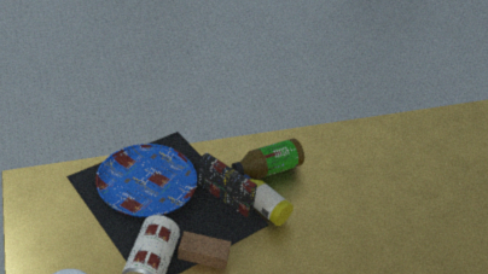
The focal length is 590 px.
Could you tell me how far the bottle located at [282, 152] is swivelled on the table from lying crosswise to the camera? 29 deg
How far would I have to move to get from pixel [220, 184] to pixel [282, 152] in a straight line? 15.0 cm
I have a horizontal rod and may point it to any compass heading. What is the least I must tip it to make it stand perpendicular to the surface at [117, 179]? 90 deg
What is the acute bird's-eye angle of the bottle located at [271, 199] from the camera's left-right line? 45 deg
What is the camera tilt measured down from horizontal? 41 deg
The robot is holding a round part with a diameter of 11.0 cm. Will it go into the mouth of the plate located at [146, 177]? yes
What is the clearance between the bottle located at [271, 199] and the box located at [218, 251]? 9.8 cm
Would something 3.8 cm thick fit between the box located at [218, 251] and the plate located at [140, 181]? yes
